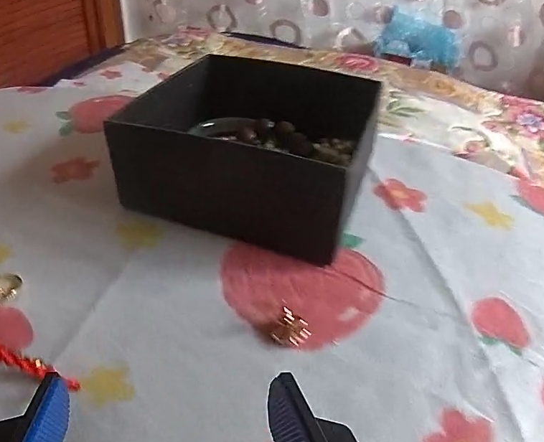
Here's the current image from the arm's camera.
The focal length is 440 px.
**which is nearer, pixel 478,99 or pixel 320,27**
pixel 478,99

**which is nearer, pixel 402,229 or pixel 344,316**
pixel 344,316

**which is nearer, pixel 382,62 or pixel 315,84**
pixel 315,84

**I want to know how far pixel 469,65 is from the camera.**
71.7 inches

**What distance separates pixel 320,27 from pixel 402,229?**
77.6 inches

**how far pixel 382,62 from pixel 315,84**
45.9 inches

